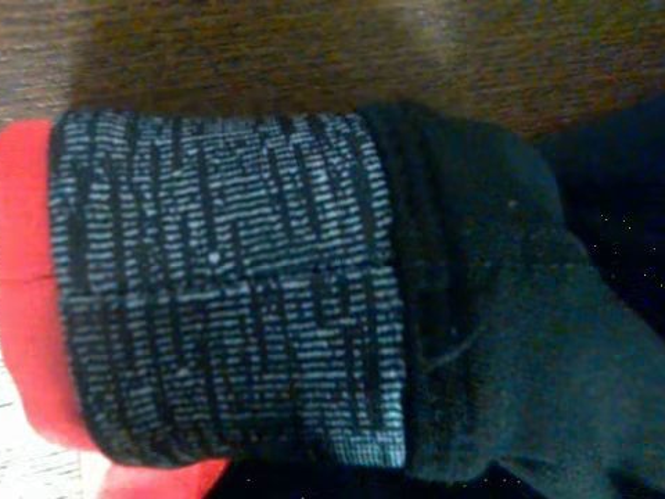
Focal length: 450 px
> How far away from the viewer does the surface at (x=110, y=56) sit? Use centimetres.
6.5 centimetres
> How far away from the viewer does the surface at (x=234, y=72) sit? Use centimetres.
7.0 centimetres
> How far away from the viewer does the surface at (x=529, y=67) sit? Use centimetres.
8.2 centimetres
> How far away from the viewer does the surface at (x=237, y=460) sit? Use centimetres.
6.2 centimetres
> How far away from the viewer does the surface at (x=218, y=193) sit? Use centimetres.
5.9 centimetres
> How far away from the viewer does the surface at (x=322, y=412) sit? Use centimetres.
6.2 centimetres
